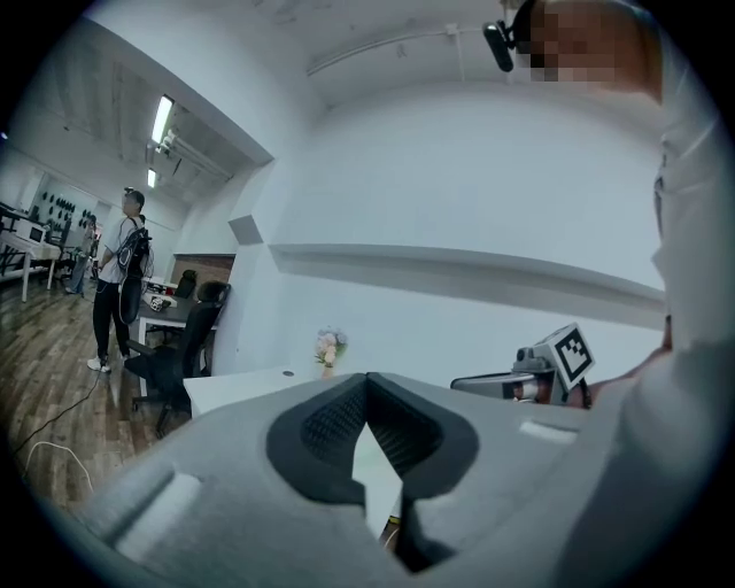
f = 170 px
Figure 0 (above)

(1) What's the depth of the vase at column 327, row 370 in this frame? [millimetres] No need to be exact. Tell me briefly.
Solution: 803 mm from the camera.
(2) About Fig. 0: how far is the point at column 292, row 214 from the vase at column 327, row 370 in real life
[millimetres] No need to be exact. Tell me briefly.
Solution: It comes to 993 mm.
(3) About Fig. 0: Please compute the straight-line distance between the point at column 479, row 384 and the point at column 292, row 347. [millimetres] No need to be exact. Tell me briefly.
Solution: The distance is about 1072 mm.
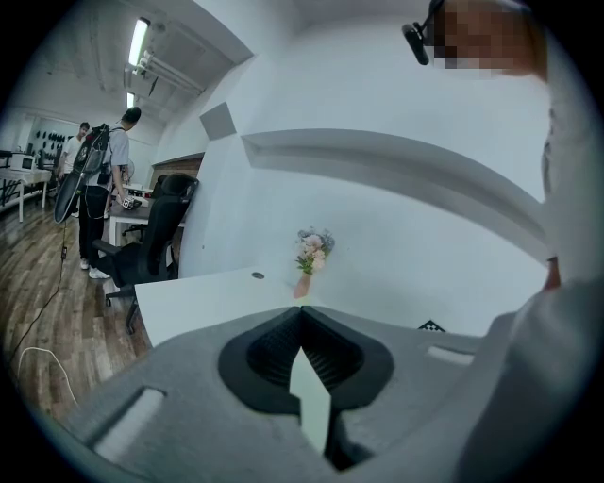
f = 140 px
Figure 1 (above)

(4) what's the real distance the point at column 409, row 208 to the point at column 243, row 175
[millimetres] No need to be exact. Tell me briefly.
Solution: They're about 962 mm apart.
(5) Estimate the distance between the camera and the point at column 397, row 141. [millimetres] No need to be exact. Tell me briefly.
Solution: Somewhere near 395 mm.
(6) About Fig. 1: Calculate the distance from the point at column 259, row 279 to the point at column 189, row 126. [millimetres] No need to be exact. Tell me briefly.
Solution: Approximately 2692 mm.
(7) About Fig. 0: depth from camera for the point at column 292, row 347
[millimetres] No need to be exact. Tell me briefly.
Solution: That's 1022 mm.
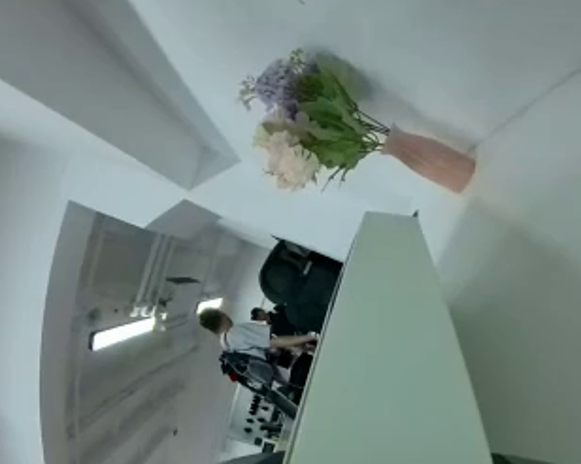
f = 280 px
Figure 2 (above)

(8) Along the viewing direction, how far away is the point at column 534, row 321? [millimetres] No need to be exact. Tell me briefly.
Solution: It's about 135 mm away.
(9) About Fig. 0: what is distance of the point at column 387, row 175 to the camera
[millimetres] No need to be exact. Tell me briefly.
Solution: It's about 799 mm away.
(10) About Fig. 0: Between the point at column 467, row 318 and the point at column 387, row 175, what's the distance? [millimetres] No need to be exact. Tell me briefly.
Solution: About 802 mm, straight-line.
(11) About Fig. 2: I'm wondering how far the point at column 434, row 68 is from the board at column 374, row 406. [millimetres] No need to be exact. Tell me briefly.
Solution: Roughly 373 mm.
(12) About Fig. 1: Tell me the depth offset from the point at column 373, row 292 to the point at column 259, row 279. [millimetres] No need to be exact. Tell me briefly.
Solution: The point at column 259, row 279 sits 129 mm further back.
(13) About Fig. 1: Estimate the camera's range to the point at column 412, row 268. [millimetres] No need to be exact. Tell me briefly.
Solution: 479 mm from the camera.
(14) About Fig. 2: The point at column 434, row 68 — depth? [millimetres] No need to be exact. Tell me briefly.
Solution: The point at column 434, row 68 sits about 310 mm away.
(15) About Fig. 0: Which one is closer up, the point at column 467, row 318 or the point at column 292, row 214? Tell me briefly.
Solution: That's the point at column 467, row 318.
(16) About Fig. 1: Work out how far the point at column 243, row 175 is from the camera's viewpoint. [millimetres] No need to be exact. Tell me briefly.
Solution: It's about 877 mm away.
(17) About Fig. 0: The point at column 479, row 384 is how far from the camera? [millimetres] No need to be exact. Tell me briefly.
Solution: Close to 173 mm.
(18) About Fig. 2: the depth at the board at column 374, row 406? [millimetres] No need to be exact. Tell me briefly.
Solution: That's 87 mm.
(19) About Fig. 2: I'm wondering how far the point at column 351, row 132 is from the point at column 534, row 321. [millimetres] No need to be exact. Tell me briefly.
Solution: 330 mm
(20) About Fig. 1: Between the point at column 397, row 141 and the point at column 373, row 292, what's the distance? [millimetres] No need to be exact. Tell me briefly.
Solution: About 600 mm.
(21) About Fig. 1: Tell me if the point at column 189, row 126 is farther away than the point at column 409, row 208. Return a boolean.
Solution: True
